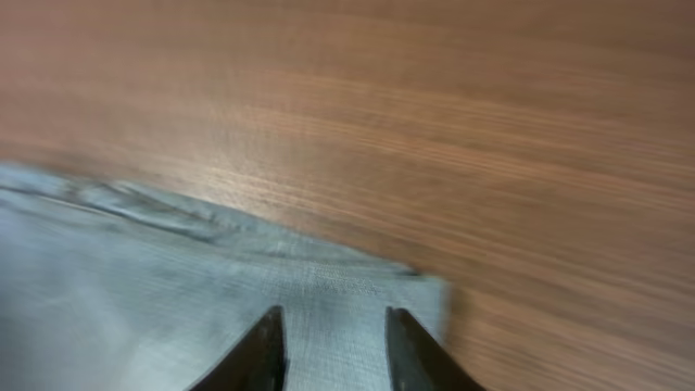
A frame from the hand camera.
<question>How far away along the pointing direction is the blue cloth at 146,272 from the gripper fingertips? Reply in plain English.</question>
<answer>Roughly 7.8 cm ahead of the tips.</answer>
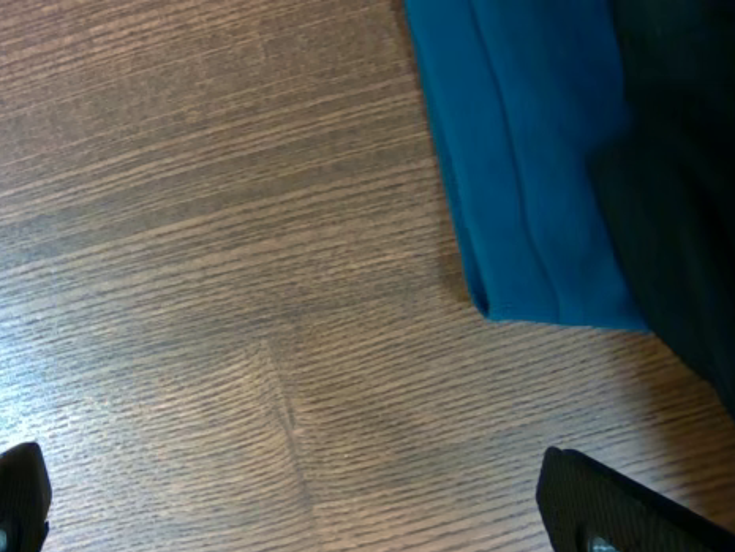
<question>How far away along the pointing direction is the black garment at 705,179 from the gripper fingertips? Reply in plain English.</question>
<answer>Roughly 6.5 cm ahead of the tips.</answer>
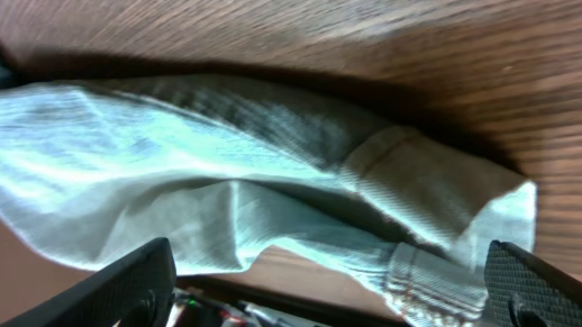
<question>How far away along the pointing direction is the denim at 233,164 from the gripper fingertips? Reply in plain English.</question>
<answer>Roughly 5.2 cm ahead of the tips.</answer>
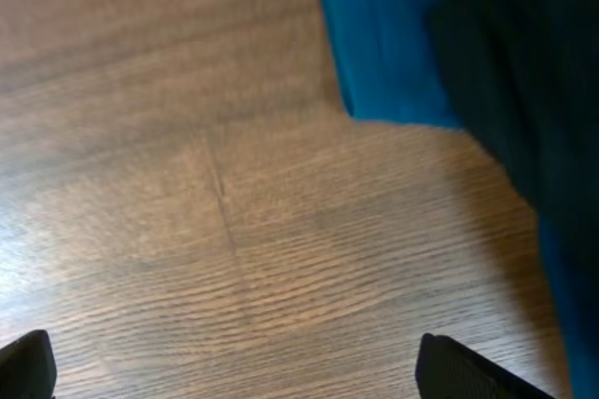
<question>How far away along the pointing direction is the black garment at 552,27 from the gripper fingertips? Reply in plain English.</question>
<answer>Roughly 9.3 cm ahead of the tips.</answer>
